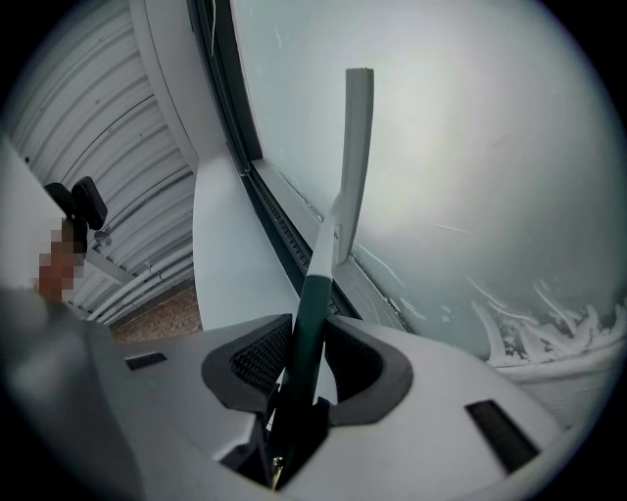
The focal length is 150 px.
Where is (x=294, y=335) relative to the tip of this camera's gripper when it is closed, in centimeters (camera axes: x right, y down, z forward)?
(-0.5, 1.3, -0.9)

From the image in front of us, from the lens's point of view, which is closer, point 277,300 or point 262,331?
point 262,331

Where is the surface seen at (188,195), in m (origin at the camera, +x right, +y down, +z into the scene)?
(-1.265, -0.518, 1.234)

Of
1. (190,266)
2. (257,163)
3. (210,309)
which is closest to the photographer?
(210,309)

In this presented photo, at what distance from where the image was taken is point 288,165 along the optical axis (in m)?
0.369

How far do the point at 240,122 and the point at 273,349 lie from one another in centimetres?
60.8

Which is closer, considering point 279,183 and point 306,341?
point 306,341

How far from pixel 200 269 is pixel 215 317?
15.0 centimetres

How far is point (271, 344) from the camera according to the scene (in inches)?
3.07

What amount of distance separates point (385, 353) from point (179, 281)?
2220 millimetres

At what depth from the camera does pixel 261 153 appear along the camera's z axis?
511mm

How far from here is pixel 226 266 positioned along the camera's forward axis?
360 millimetres

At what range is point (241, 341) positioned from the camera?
2.42 inches

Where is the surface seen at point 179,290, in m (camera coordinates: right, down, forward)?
(-1.653, 0.573, 1.464)

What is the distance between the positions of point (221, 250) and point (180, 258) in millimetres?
1465

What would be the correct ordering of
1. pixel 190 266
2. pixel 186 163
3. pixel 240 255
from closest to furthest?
pixel 240 255 < pixel 186 163 < pixel 190 266

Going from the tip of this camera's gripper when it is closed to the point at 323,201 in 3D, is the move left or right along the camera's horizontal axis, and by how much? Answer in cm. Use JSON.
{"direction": "right", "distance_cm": 3.5}

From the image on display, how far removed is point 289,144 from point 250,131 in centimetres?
26.6

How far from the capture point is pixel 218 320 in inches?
11.18

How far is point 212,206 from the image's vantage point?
0.510 metres

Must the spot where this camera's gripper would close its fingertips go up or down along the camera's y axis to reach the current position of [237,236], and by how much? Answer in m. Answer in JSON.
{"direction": "up", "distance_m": 0.079}

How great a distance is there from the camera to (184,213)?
132.9 centimetres

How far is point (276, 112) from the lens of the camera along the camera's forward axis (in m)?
0.271

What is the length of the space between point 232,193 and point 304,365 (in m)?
0.629

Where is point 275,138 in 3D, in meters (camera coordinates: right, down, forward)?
(-0.096, -0.297, 0.353)

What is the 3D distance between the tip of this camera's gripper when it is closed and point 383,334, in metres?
0.060
